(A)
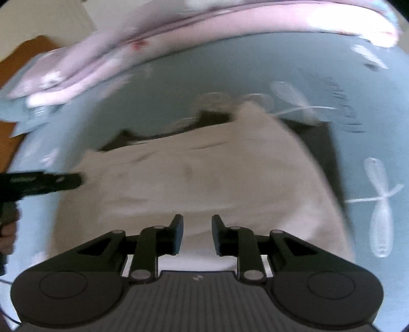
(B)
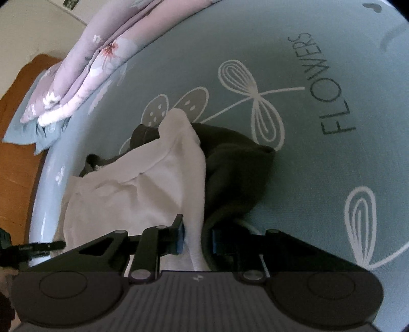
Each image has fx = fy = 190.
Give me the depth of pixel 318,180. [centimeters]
Around 11.3cm.
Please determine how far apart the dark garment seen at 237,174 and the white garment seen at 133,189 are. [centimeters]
Around 12.6cm.
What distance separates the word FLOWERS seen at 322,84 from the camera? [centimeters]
Around 12.7cm.
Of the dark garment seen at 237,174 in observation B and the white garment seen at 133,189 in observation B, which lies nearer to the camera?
The dark garment.
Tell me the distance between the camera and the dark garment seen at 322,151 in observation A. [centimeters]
Around 18.4cm.
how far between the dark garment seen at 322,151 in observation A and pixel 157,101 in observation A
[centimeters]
Around 33.4cm.
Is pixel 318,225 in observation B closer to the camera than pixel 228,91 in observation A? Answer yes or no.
Yes.
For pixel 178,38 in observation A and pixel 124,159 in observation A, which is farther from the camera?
Pixel 178,38 in observation A.
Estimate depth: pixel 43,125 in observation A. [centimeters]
Around 73.5cm.
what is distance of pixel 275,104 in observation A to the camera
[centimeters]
Around 26.4cm.
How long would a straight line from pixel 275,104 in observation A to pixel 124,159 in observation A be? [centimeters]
Around 25.3cm.
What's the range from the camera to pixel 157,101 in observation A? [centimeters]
Around 38.5cm.
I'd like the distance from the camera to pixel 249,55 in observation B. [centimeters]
Around 19.1cm.
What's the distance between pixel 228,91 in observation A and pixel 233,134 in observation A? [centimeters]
Around 12.7cm.
